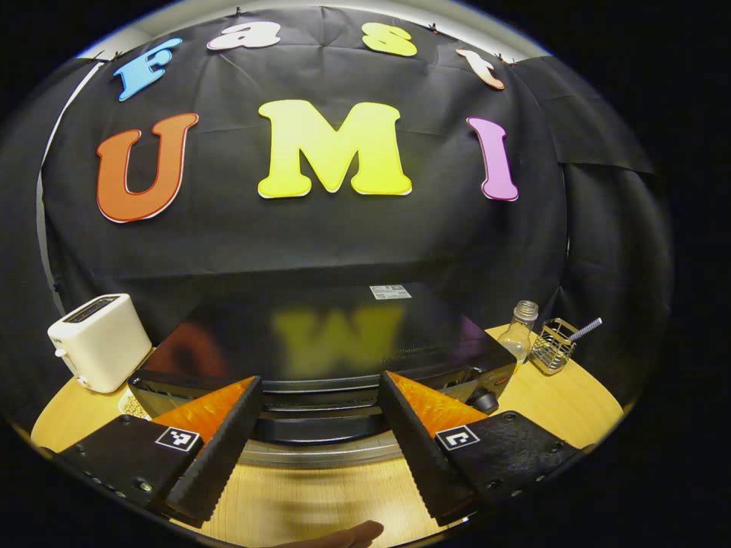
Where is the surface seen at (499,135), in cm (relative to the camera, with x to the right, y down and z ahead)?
(42.3, -46.0, 52.7)

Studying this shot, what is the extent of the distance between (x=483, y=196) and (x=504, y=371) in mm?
544

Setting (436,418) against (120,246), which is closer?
(436,418)

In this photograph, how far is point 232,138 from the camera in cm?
37.0

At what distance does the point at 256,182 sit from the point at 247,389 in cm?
43.9

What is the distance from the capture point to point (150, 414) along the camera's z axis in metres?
0.109

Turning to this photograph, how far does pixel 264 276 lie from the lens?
458mm

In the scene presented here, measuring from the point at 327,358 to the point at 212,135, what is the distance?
523 mm

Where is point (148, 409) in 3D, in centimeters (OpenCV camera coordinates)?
(-17.2, 13.1, 10.8)

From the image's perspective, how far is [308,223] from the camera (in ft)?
1.512

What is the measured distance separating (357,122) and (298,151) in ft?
0.518

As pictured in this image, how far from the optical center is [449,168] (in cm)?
51.9

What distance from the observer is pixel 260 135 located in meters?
0.389

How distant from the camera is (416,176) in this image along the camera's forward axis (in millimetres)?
504

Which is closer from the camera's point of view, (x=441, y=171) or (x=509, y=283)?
(x=441, y=171)

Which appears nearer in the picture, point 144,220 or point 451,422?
point 451,422

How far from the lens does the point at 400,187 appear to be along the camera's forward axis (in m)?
0.498
